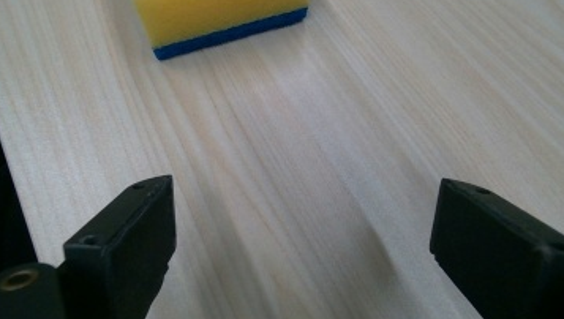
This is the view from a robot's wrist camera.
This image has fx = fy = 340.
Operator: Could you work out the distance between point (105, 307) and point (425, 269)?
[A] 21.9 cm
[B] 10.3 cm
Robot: B
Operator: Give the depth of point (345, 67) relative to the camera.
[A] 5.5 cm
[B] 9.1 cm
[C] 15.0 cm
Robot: C
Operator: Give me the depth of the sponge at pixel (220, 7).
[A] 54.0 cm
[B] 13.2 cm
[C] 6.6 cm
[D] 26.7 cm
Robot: B
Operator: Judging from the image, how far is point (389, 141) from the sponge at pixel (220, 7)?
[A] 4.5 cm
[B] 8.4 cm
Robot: B
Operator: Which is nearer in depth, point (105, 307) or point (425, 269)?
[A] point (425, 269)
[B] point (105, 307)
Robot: B
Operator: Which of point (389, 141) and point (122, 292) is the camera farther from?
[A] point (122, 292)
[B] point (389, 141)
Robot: B
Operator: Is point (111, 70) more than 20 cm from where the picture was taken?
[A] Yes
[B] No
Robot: B
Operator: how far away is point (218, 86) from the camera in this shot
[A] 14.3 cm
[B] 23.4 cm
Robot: A
